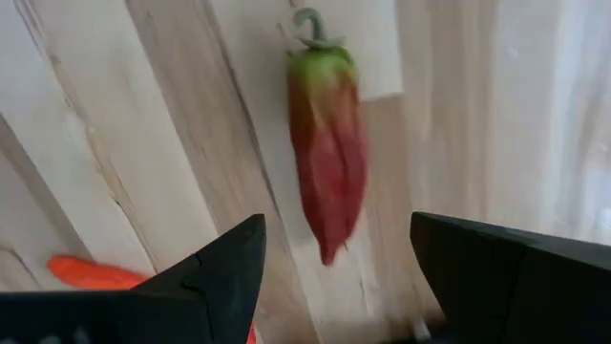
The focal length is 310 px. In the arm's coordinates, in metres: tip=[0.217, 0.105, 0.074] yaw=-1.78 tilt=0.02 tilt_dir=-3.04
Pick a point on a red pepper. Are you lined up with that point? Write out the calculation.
Red pepper: at (329, 180)
Going straight down, the gripper lands at: (331, 166)
Offset right in the image ~ -0.001 m
Offset up in the image ~ -0.008 m
Image right, in the arm's axes = (cos(yaw), sin(yaw)) = (cos(-1.78), sin(-1.78)) = (-0.208, -0.978)
Image up, in the arm's axes = (-sin(yaw), cos(yaw)) = (0.978, -0.208)
Move = offset right * image right + offset up * image up = -0.001 * (-0.208, -0.978) + (-0.008) * (0.978, -0.208) = (-0.008, 0.003) m
Target = tip + move = (0.217, 0.105) + (-0.008, 0.003) = (0.209, 0.108) m
Length of the move = sqrt((-0.008)**2 + 0.003**2) = 0.009 m
Lined up (within 0.02 m)? 0.009 < 0.02, so yes
